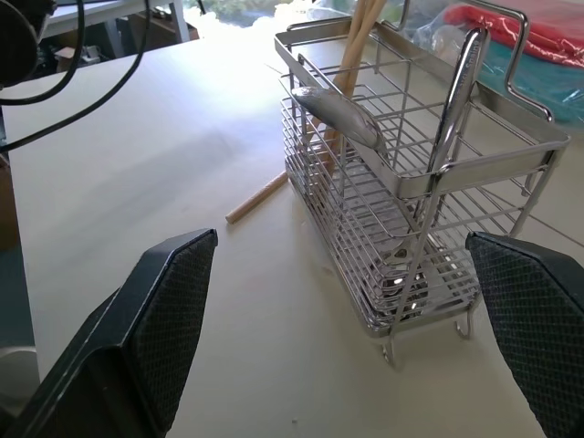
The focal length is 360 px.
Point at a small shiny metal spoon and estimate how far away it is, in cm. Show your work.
Pixel: (338, 111)
Edge pixels: (332, 127), (349, 100)
Apparent span = sqrt((349 - 332)^2 + (127 - 100)^2) = 32 px
Actual span ≈ 1.4 cm
Depth = focal length * actual span / apparent span = 360 * 1.4 / 32 = 15.7 cm
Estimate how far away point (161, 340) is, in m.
0.065
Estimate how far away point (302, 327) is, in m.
0.255
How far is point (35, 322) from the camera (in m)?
0.275
